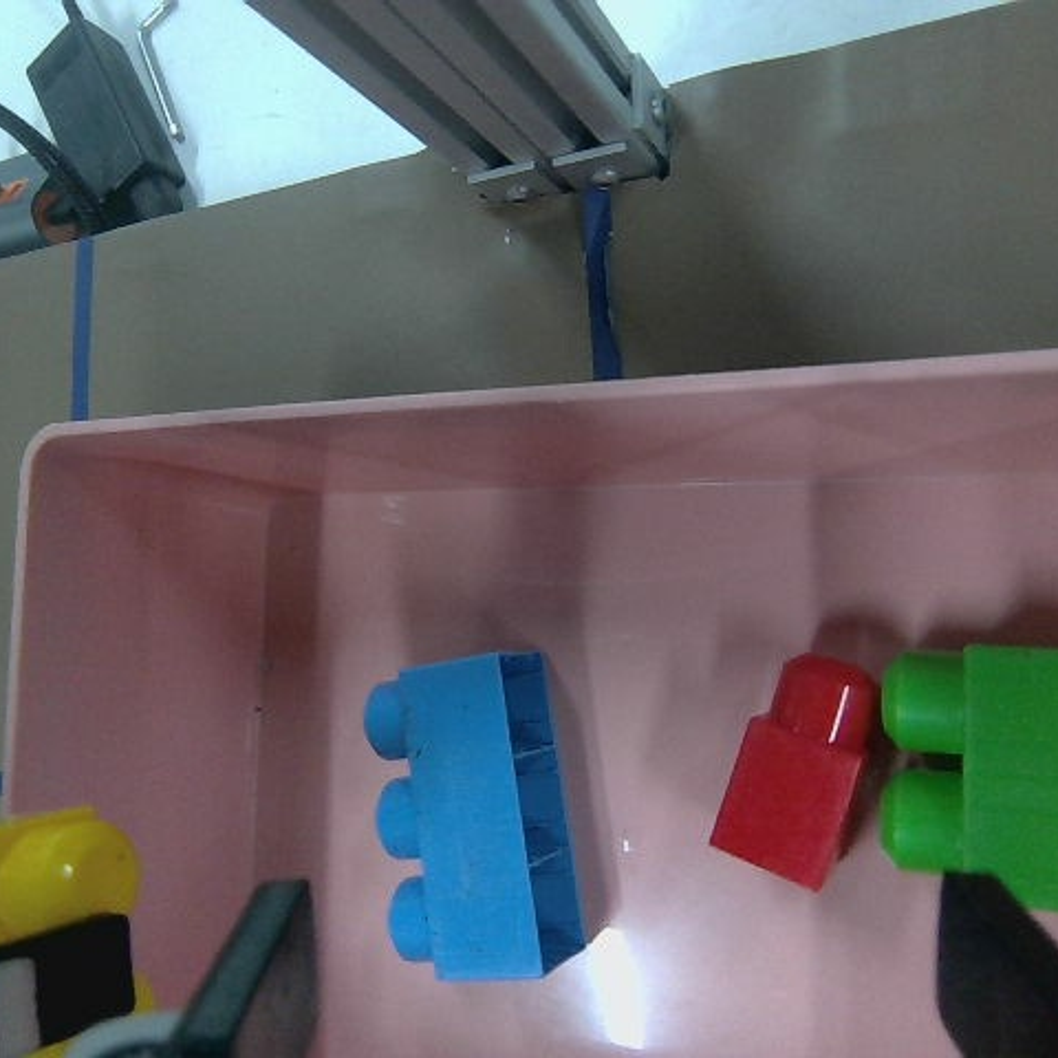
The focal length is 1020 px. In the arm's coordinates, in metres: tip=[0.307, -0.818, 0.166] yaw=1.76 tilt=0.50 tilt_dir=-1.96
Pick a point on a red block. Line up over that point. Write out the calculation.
Red block: pixel (783, 821)
Spot straight below the gripper: (793, 811)
Offset right in the picture ≈ -0.003 m
Offset up in the picture ≈ -0.003 m
Picture right, in the arm's axes = (cos(yaw), sin(yaw)) = (cos(1.76), sin(1.76)) = (-0.188, 0.982)
Picture up, in the arm's axes = (-sin(yaw), cos(yaw)) = (-0.982, -0.188)
Move = offset right × picture right + offset up × picture up = -0.003 × (-0.188, 0.982) + (-0.003) × (-0.982, -0.188) = (0.004, -0.002) m
Target = tip + move = (0.307, -0.818) + (0.004, -0.002) = (0.311, -0.820) m
Length of the move = √(0.004² + (-0.002)²) = 0.004 m
Lined up before the move (within 0.02 m)? 0.004 < 0.02, so yes
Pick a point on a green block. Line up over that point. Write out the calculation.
Green block: pixel (1037, 721)
Spot straight below the gripper: (793, 811)
Offset right in the picture ≈ 0.063 m
Offset up in the picture ≈ 0.024 m
Picture right, in the arm's axes = (cos(yaw), sin(yaw)) = (cos(1.76), sin(1.76)) = (-0.188, 0.982)
Picture up, in the arm's axes = (-sin(yaw), cos(yaw)) = (-0.982, -0.188)
Move = offset right × picture right + offset up × picture up = 0.063 × (-0.188, 0.982) + 0.024 × (-0.982, -0.188) = (-0.035, 0.057) m
Target = tip + move = (0.307, -0.818) + (-0.035, 0.057) = (0.272, -0.761) m
Length of the move = √((-0.035)² + 0.057²) = 0.067 m
Lined up before the move (within 0.02 m)? 0.067 ≥ 0.02, so no
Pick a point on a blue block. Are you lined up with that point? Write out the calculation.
Blue block: pixel (488, 913)
Spot straight below the gripper: (793, 811)
Offset right in the picture ≈ -0.089 m
Offset up in the picture ≈ -0.031 m
Picture right, in the arm's axes = (cos(yaw), sin(yaw)) = (cos(1.76), sin(1.76)) = (-0.188, 0.982)
Picture up, in the arm's axes = (-sin(yaw), cos(yaw)) = (-0.982, -0.188)
Move = offset right × picture right + offset up × picture up = -0.089 × (-0.188, 0.982) + (-0.031) × (-0.982, -0.188) = (0.047, -0.082) m
Target = tip + move = (0.307, -0.818) + (0.047, -0.082) = (0.354, -0.900) m
Length of the move = √(0.047² + (-0.082)²) = 0.095 m
Lined up (within 0.02 m)? 0.095 ≥ 0.02, so no
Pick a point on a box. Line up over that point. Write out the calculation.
Box: pixel (228, 571)
Spot straight below the gripper: (793, 811)
Offset right in the picture ≈ -0.198 m
Offset up in the picture ≈ 0.079 m
Picture right, in the arm's axes = (cos(yaw), sin(yaw)) = (cos(1.76), sin(1.76)) = (-0.188, 0.982)
Picture up, in the arm's axes = (-sin(yaw), cos(yaw)) = (-0.982, -0.188)
Move = offset right × picture right + offset up × picture up = -0.198 × (-0.188, 0.982) + 0.079 × (-0.982, -0.188) = (-0.040, -0.209) m
Target = tip + move = (0.307, -0.818) + (-0.040, -0.209) = (0.267, -1.027) m
Length of the move = √((-0.040)² + (-0.209)²) = 0.213 m
Lined up before the move (within 0.02 m)? 0.213 ≥ 0.02, so no
